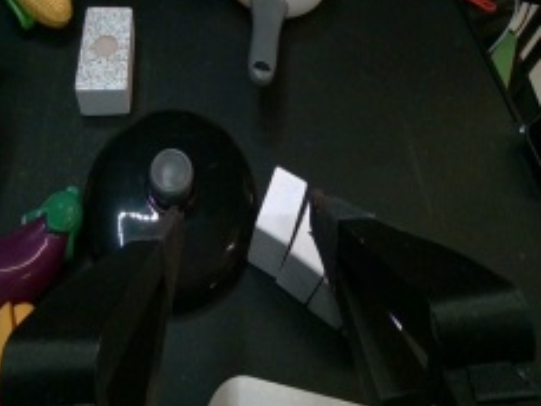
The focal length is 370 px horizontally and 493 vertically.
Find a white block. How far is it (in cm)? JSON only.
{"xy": [105, 69], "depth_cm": 26.9}
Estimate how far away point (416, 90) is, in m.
0.330
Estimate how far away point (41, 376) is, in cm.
6.9
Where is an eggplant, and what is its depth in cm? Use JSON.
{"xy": [15, 267], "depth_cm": 18.5}
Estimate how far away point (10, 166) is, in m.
0.248
